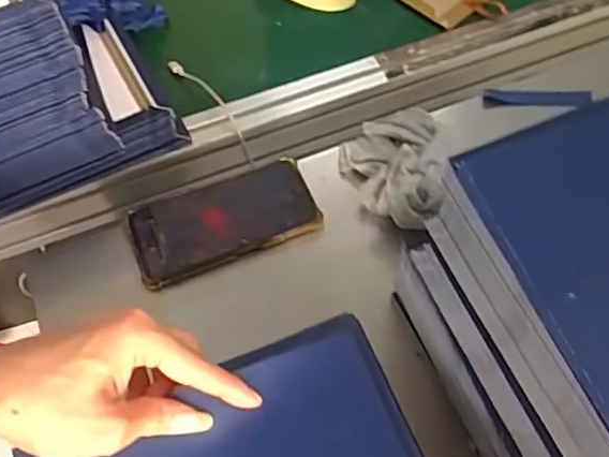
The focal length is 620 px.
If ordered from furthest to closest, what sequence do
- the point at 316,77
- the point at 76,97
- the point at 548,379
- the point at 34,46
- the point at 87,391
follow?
1. the point at 316,77
2. the point at 76,97
3. the point at 34,46
4. the point at 548,379
5. the point at 87,391

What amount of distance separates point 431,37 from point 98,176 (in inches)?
15.74

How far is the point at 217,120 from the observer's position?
0.652 metres

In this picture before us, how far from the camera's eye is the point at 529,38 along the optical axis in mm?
716

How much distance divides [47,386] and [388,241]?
332 millimetres

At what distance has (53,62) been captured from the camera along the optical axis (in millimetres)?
454

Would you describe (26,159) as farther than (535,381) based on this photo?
Yes

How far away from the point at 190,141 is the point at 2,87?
210 mm

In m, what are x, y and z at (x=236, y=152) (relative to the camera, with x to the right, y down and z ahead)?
(-0.074, -0.083, 0.673)

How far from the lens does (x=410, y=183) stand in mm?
524

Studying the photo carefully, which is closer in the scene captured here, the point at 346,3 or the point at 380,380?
the point at 380,380

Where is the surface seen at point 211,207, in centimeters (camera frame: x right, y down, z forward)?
(-8.6, -1.9, 56.9)

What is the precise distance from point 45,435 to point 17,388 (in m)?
0.027

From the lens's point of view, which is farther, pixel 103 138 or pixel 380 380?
pixel 103 138

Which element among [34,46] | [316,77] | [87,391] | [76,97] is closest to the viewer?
[87,391]

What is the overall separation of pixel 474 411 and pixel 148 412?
8.95 inches

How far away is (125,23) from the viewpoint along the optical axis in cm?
70.6

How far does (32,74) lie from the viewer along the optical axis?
453mm

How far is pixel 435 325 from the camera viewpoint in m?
0.459

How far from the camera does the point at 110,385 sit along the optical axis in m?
0.325

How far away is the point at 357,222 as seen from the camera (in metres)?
0.569

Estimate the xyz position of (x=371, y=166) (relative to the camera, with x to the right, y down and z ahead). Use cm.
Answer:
(6.2, -5.7, 57.2)

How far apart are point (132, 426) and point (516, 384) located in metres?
0.234
